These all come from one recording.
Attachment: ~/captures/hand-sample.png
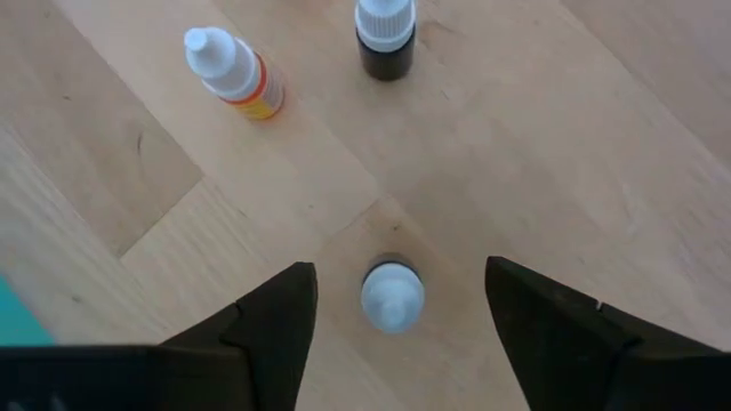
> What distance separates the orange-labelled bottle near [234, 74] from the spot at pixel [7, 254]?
approx. 12.4 cm
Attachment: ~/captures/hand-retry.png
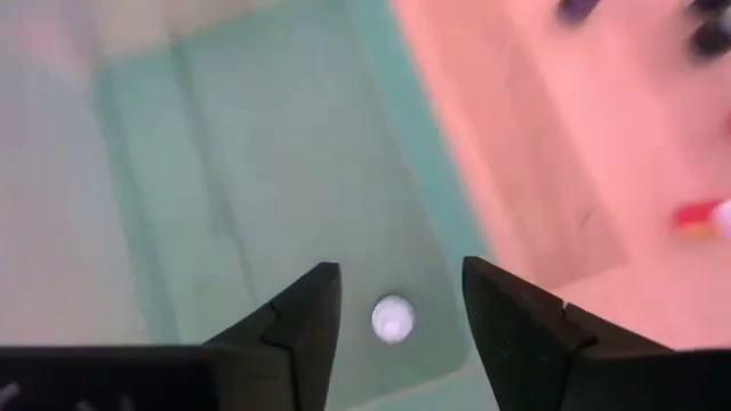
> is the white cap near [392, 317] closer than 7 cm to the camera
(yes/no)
no
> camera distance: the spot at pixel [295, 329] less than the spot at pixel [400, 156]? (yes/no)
yes
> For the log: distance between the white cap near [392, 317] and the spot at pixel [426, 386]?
approx. 4.9 cm
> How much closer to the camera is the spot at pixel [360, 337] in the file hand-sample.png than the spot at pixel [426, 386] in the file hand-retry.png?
5.1 cm
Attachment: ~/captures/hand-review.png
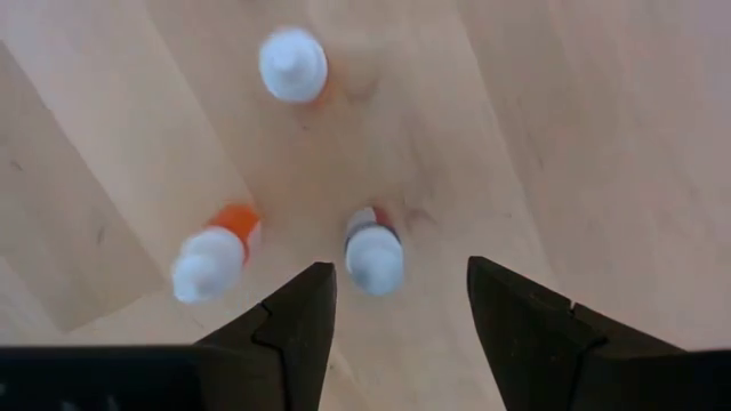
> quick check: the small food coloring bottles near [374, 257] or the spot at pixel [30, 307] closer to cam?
the small food coloring bottles near [374, 257]
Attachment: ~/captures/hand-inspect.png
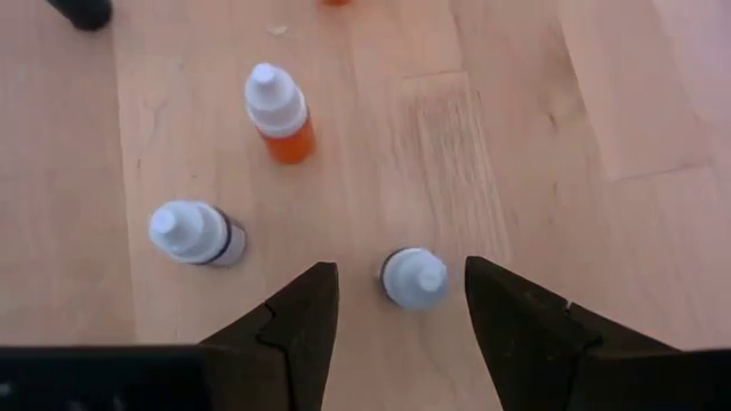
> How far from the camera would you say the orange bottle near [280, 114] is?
approx. 10.7 cm
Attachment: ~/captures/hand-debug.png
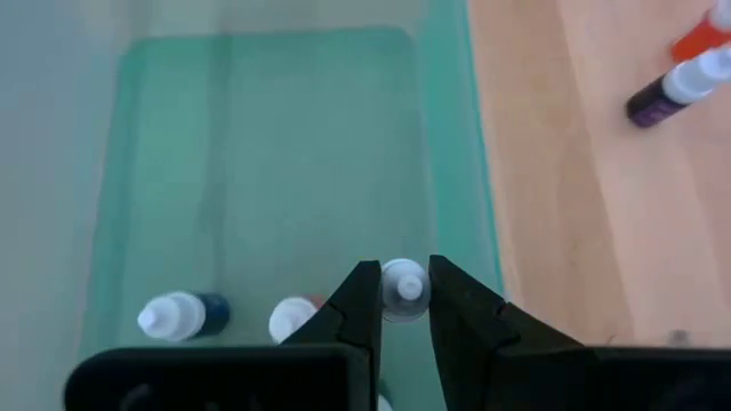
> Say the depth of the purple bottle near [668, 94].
approx. 17.1 cm
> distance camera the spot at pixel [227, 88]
approx. 19.9 cm
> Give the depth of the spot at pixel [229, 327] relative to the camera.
approx. 16.5 cm
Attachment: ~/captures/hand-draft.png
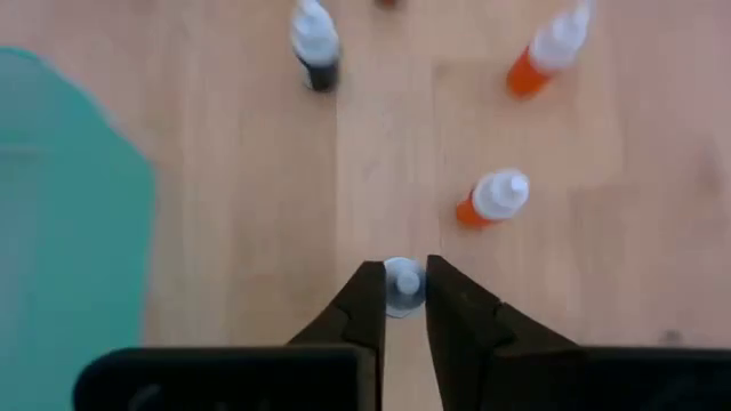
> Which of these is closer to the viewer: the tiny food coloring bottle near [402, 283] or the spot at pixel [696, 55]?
the tiny food coloring bottle near [402, 283]
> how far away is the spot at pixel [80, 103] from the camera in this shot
approx. 17.6 cm
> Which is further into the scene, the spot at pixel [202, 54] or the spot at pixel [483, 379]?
the spot at pixel [202, 54]
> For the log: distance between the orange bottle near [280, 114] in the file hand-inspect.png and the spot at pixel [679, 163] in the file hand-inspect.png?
approx. 15.8 cm
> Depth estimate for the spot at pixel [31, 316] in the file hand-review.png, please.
approx. 14.1 cm
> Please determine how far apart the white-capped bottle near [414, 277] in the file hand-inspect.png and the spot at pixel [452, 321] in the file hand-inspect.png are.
approx. 4.6 cm
